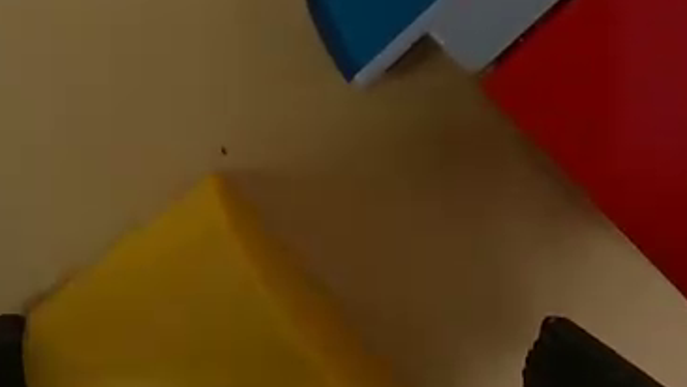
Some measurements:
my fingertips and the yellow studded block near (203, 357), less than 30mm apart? Yep
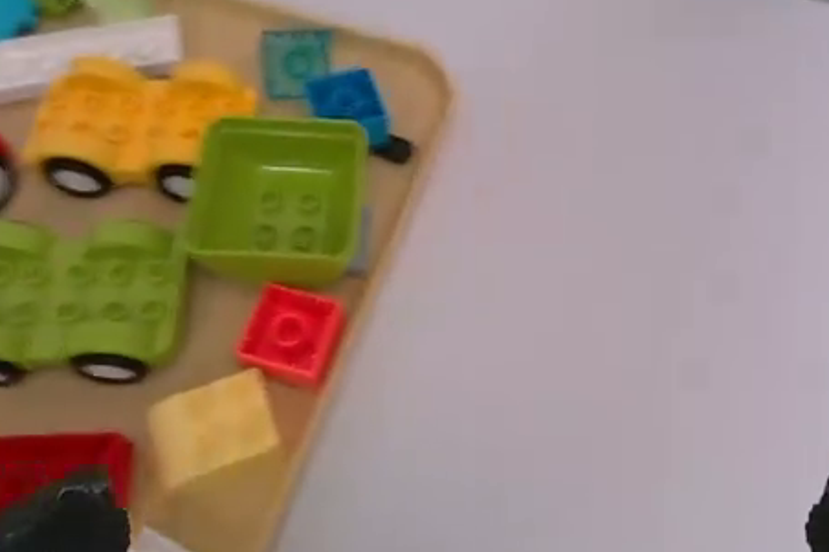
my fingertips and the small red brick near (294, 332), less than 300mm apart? Yep
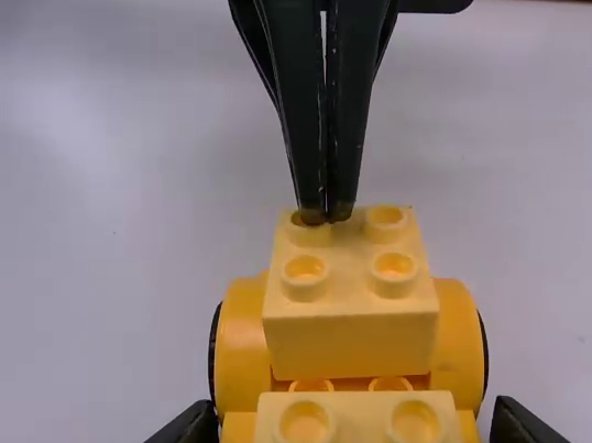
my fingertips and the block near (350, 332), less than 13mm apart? Nope
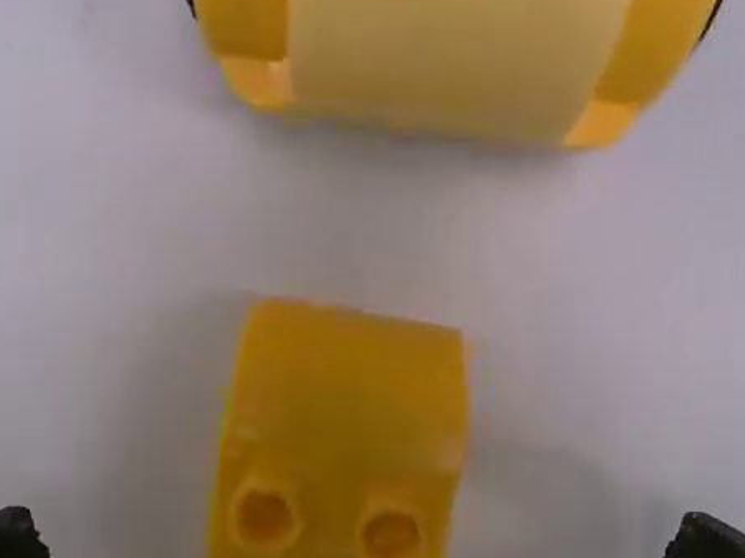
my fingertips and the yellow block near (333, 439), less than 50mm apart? Yep
